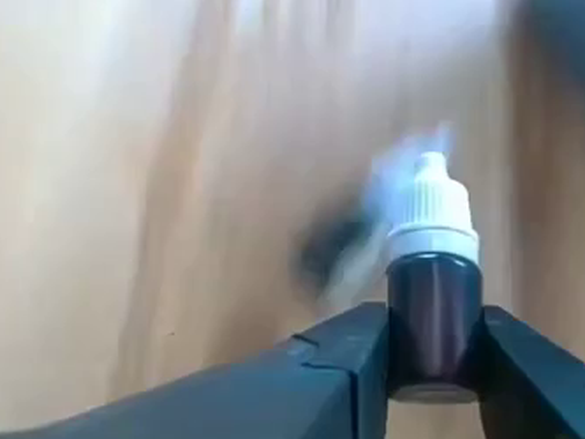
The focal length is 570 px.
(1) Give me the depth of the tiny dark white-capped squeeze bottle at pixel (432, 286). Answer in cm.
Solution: 9.3 cm
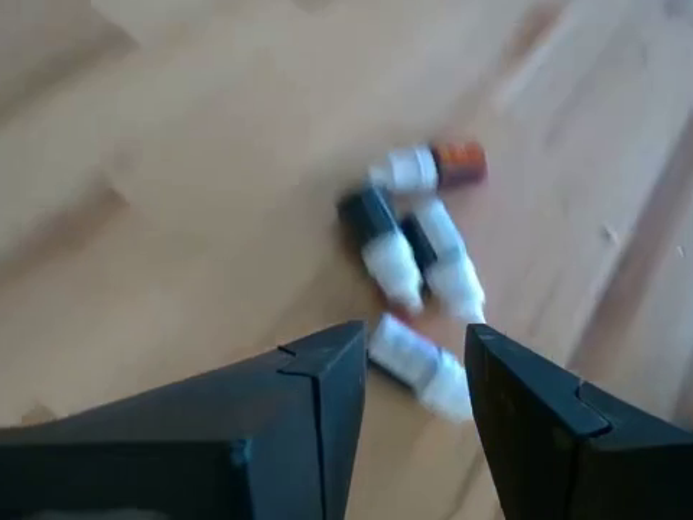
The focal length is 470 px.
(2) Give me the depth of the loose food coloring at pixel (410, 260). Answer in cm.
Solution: 16.2 cm
